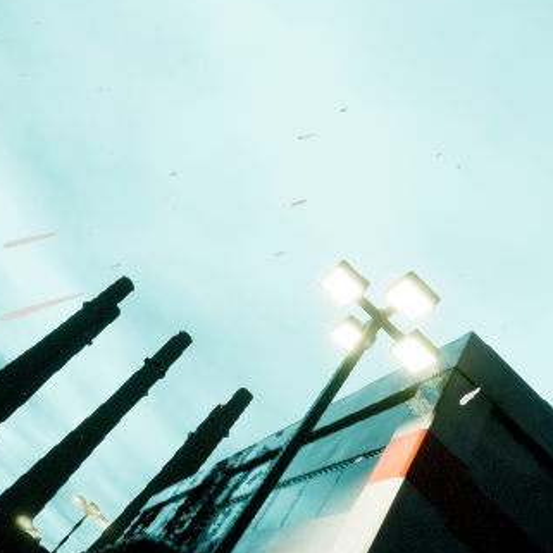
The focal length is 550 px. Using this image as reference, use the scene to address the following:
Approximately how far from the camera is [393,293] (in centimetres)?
925

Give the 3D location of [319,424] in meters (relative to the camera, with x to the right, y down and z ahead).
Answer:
(1.12, 3.80, 13.74)

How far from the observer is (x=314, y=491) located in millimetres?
11592

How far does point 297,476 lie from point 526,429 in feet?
17.8

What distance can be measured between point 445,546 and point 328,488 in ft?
10.8

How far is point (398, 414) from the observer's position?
426 inches

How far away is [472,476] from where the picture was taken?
911 centimetres

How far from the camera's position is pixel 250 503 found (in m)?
7.19

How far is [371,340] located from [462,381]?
1.87m

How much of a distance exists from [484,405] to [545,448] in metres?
1.42

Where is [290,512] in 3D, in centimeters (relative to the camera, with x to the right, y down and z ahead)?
(33, 521, 1178)

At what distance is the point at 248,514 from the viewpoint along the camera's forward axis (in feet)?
23.4

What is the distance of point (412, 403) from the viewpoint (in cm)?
1008

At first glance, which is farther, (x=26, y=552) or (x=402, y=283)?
(x=26, y=552)

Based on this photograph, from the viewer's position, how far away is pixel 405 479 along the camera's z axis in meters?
8.23

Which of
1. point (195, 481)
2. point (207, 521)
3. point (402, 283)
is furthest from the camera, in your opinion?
point (195, 481)

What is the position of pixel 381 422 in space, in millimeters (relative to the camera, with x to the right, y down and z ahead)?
(2195, 3065, 11207)

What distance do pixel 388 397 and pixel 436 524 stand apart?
3418mm

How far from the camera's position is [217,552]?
265 inches

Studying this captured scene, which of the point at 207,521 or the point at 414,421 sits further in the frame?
the point at 207,521

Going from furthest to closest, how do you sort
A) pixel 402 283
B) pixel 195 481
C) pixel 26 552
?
1. pixel 26 552
2. pixel 195 481
3. pixel 402 283

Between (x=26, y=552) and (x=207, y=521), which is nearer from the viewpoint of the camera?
(x=207, y=521)

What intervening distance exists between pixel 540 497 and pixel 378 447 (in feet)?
9.63
